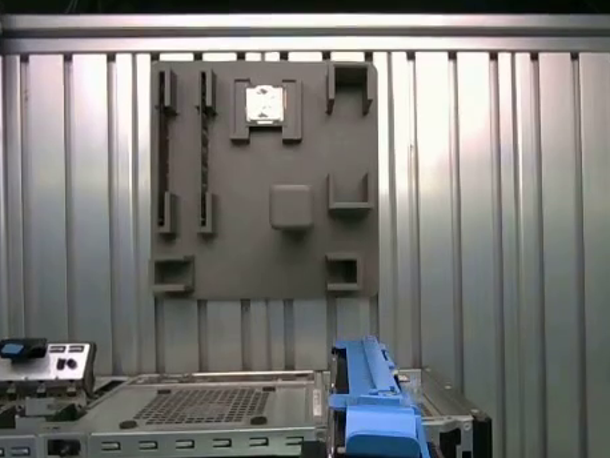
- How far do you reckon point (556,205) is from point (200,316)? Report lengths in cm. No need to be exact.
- about 35 centimeters
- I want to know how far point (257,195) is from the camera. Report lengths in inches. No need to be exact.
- about 19 inches
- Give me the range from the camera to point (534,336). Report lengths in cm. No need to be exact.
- about 49 centimeters
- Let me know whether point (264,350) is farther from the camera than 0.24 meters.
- yes
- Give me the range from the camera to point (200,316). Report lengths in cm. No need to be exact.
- about 49 centimeters
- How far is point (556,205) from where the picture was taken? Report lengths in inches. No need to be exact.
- about 20 inches
